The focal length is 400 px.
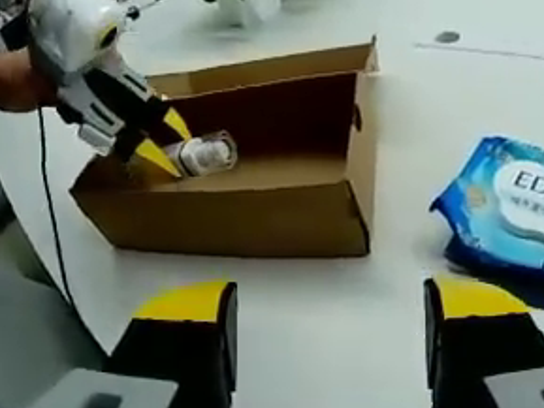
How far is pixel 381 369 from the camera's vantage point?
0.852ft

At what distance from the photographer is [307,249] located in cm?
33.9

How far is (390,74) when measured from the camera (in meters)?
0.501

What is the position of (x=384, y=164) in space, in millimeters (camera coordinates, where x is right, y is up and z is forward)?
(115, 39, 393)

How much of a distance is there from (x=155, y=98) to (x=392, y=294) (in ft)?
0.884

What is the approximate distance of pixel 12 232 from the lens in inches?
81.60

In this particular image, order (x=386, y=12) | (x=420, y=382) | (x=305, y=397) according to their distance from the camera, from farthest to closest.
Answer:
(x=386, y=12) → (x=305, y=397) → (x=420, y=382)

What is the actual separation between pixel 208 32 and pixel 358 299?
76.5cm

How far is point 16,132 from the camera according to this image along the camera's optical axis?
86.9cm

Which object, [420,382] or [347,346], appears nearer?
[420,382]

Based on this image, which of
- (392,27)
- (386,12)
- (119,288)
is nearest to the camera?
(119,288)

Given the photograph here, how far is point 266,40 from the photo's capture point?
715 millimetres

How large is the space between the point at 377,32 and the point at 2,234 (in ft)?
8.091

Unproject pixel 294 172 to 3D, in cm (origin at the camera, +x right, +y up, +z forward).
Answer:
(2.4, 3.4, 42.7)

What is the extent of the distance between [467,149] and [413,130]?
6.9 centimetres

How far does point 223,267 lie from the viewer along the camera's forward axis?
1.229ft

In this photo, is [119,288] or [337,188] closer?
[337,188]

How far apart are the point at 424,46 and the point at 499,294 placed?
527 mm

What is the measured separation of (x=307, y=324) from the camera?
30.6 centimetres

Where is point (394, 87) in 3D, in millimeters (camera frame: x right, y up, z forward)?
(157, 148, 477)

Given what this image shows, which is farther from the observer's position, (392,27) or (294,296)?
(392,27)

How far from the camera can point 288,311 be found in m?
0.320

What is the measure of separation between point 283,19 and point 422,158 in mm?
535
